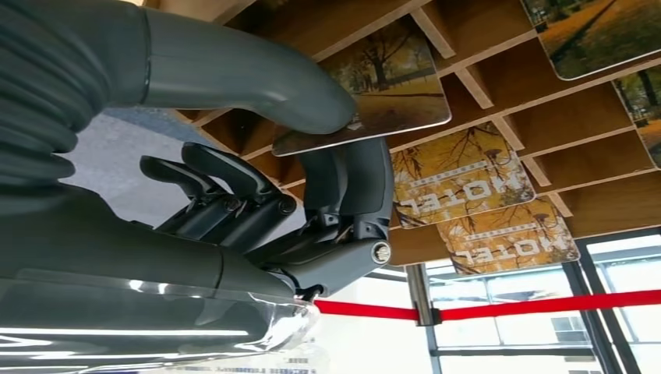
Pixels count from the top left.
What distance is the point at <251, 147> from the camera at?
(a) 0.165 m
(b) 0.042 m
(c) 0.083 m
a
The point at <211, 130> is how far from the camera?
(a) 0.157 m
(b) 0.259 m
a
quick q: the point at <404, 186> under 0.13 m from the cam?
(a) No
(b) Yes
a
Quick check: how far is the point at <251, 147> from the point at <211, 130>?
0.019 m
